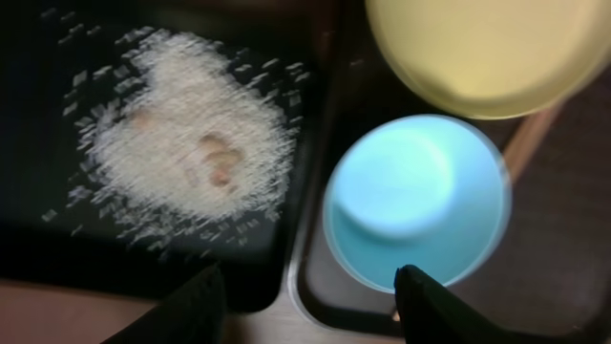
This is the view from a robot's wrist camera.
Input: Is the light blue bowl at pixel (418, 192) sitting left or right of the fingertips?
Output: Right.
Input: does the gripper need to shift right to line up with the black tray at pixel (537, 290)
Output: Yep.
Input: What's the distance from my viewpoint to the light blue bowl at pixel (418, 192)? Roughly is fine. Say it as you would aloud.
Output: Twenty-four centimetres.
